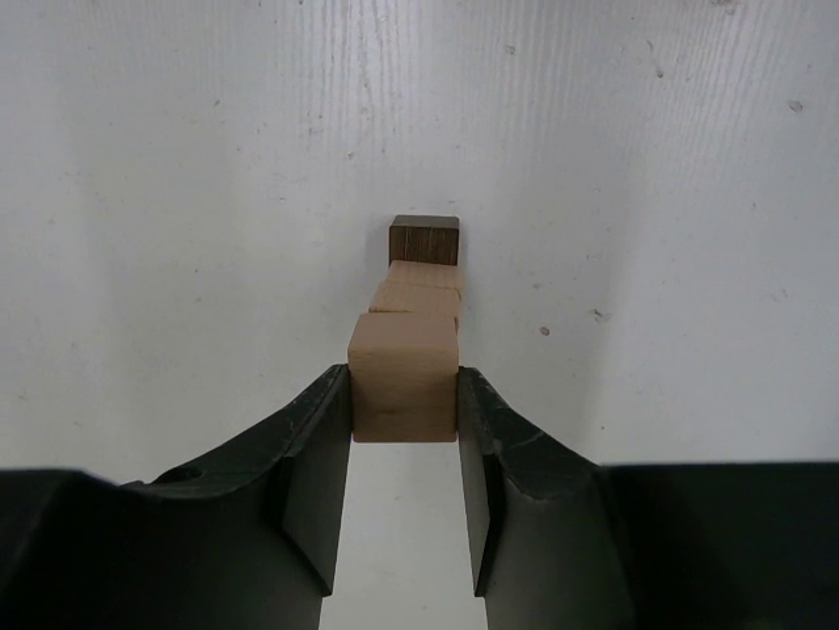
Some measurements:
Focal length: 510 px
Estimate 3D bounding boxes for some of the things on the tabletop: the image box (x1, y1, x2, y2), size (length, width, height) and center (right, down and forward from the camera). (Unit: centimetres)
1. dark brown wooden block: [389, 215, 459, 265]; [2.8, 1.7, 3.0]; [0.3, -3.5, 23.0] cm

